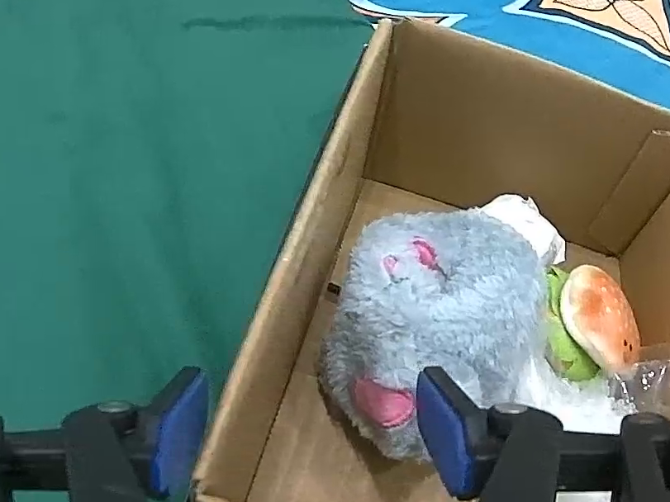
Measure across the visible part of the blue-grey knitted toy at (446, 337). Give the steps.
True size ≈ 6.3 cm
Edge pixels: (339, 301), (524, 363)
Size in the image = √((524 - 339)² + (363 - 301)²) = 195 px
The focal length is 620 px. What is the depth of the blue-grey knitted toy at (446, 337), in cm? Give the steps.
Depth = focal length · true size / size in the image = 620 · 6.3 / 195 = 20.0 cm
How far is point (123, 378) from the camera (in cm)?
24.0
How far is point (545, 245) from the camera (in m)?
0.245
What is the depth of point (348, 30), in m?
0.395
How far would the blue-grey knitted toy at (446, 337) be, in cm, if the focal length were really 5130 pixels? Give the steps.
Depth = focal length · true size / size in the image = 5130 · 6.3 / 195 = 165.7 cm
